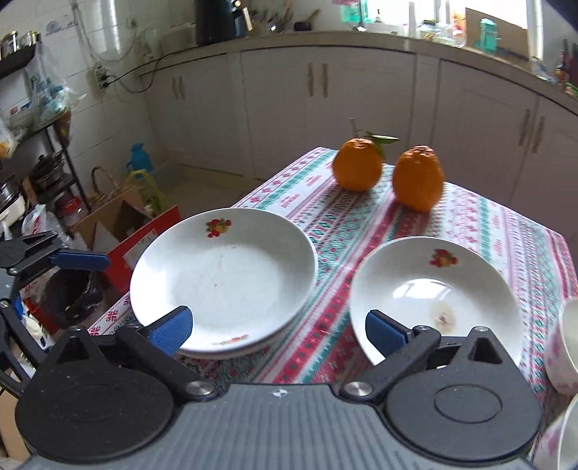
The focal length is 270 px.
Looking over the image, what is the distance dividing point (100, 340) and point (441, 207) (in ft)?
1.421

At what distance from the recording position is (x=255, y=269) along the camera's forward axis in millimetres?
286

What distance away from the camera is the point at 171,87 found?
4.167 feet

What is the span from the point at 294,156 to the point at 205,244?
99.6 centimetres

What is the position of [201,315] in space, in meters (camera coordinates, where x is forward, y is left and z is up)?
(0.245, 0.075, -0.064)

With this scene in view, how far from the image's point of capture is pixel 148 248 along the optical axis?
0.263 metres

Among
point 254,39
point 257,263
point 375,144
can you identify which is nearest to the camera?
point 257,263

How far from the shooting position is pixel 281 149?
1.206 m

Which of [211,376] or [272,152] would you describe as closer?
[211,376]

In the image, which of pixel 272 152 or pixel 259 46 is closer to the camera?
pixel 259 46

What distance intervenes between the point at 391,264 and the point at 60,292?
1.039 meters

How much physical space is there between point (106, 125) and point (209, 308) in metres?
1.641

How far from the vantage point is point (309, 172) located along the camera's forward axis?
1.463 feet

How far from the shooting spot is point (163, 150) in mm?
1662

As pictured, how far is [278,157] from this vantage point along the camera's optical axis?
1246 millimetres

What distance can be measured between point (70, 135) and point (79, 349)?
4.483 feet

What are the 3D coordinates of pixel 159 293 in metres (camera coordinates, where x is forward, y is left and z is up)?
(0.251, 0.122, -0.045)

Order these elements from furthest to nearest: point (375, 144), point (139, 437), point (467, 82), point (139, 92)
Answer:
point (139, 92), point (467, 82), point (375, 144), point (139, 437)

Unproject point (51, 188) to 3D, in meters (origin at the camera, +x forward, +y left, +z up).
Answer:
(0.980, 1.164, 0.305)

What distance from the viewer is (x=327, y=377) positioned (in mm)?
199

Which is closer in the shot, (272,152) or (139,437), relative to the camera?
(139,437)

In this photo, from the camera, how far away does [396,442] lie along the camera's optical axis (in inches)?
1.46

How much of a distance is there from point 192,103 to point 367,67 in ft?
3.154
